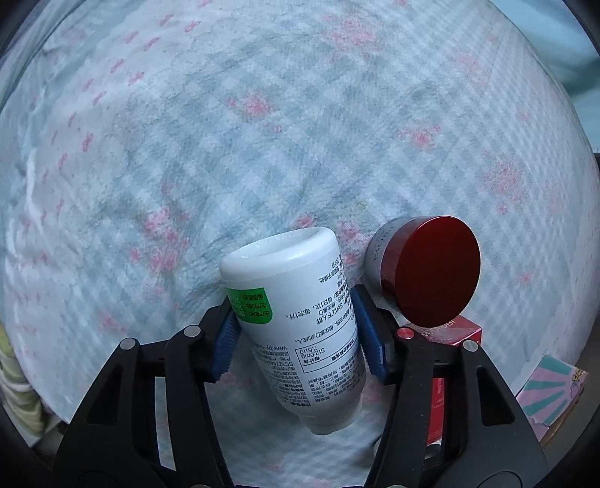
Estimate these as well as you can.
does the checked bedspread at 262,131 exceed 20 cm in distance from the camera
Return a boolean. false
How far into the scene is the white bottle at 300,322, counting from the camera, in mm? roughly 74 mm
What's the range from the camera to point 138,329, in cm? roughly 12.2 cm
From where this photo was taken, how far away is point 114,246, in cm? roughly 12.0 cm
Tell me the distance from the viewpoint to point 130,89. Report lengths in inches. roughly 4.6 in
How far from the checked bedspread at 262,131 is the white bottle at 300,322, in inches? roughly 4.0 in
